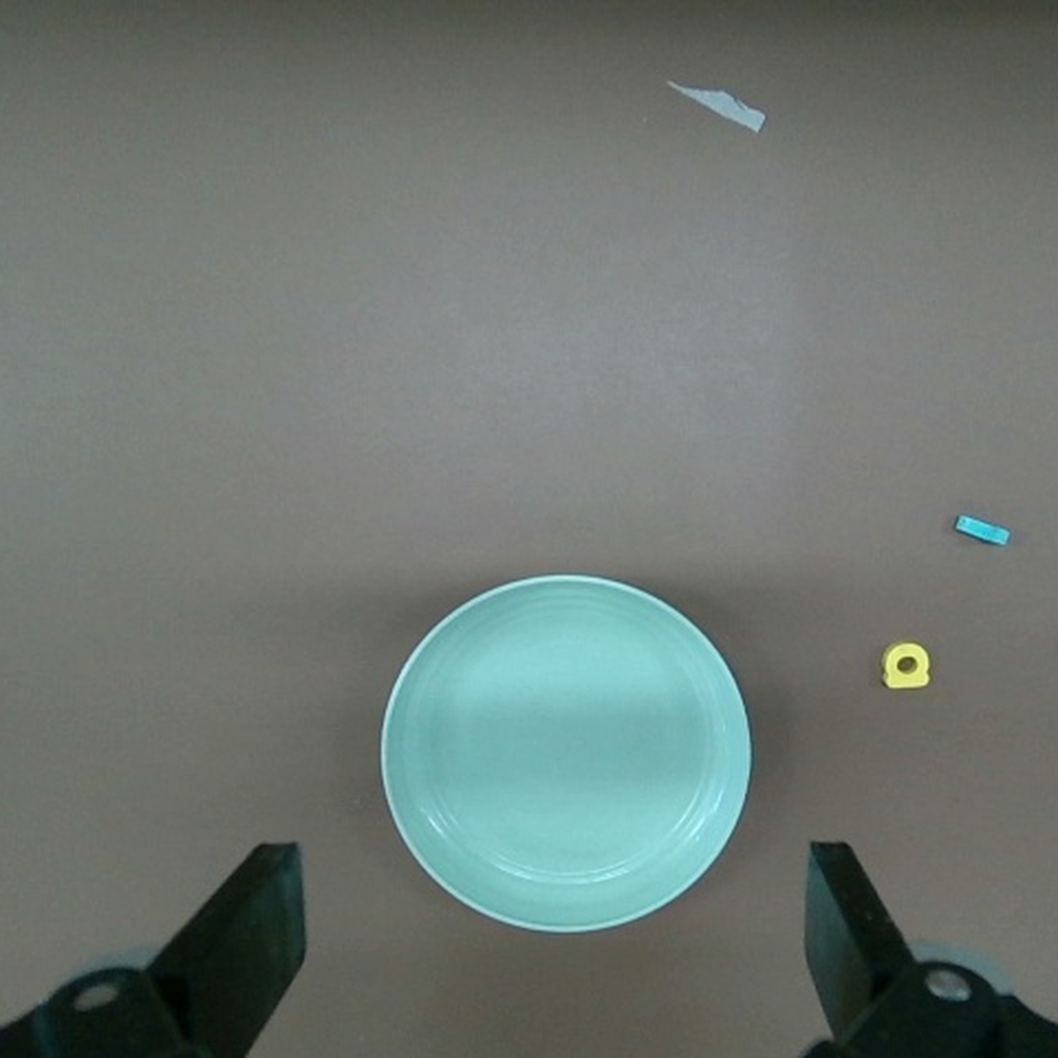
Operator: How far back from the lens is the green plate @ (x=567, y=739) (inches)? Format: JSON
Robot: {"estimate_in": 19}
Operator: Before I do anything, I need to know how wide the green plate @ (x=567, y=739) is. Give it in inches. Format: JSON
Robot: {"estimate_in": 8}
